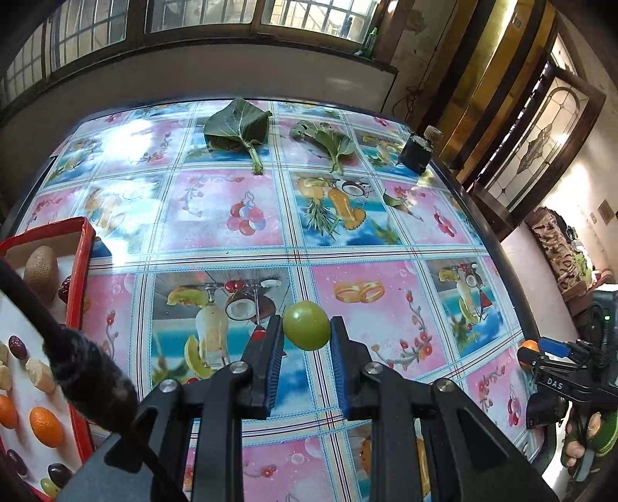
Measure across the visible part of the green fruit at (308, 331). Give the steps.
True span ≈ 2.6 cm
Opposite edges: (295, 303), (317, 350)
Span in the image = sqrt((317 - 295)^2 + (350 - 303)^2) = 52 px
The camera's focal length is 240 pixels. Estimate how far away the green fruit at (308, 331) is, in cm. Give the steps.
Distance from the camera = focal length * true span / span in the image = 240 * 2.6 / 52 = 12.0 cm
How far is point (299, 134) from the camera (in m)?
0.357
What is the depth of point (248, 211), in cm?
24.7
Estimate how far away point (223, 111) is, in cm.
34.0
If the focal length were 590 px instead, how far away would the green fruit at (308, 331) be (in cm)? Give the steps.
Distance from the camera = focal length * true span / span in the image = 590 * 2.6 / 52 = 29.5 cm
